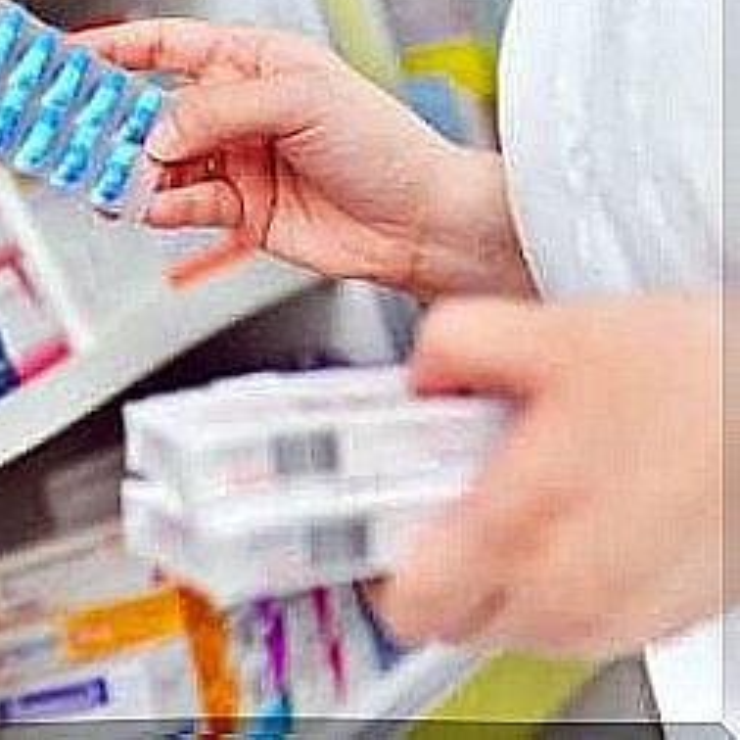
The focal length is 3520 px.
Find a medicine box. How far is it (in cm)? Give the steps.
Position in the image: (309, 444)
Opposite edges: (133, 456), (500, 433)
Span in pixels = sqrt((500 - 133)^2 + (456 - 433)^2) = 368 px
Actual span ≈ 10.9 cm
Distance from the camera = focal length * actual span / span in pixels = 3520 * 10.9 / 368 = 104.3 cm
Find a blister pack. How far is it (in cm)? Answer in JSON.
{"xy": [54, 110], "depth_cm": 134.8}
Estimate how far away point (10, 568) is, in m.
1.723
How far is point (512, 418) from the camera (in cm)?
102.9
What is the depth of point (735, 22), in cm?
118.1
